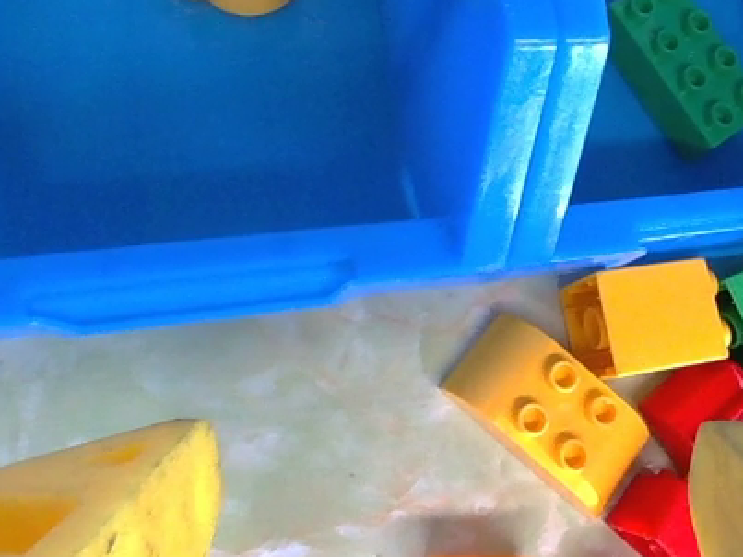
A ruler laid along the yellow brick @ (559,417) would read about 59 millimeters.
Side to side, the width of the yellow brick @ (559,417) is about 33 millimeters.
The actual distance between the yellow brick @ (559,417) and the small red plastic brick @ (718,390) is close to 56 millimeters.
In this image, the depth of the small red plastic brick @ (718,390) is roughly 231 millimeters.
